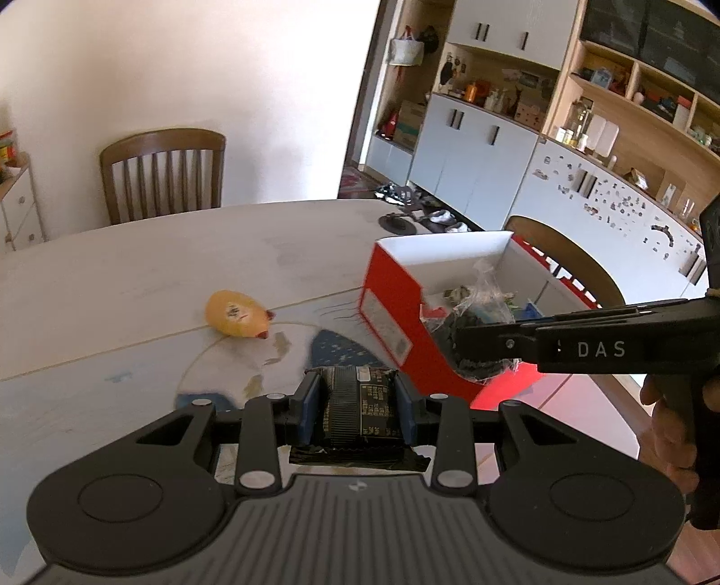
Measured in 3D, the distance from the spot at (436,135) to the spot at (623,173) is 1.45 m.
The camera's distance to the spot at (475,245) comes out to 0.49 m.
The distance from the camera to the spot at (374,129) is 2.96 m.
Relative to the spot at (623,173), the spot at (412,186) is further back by 1.32 m.
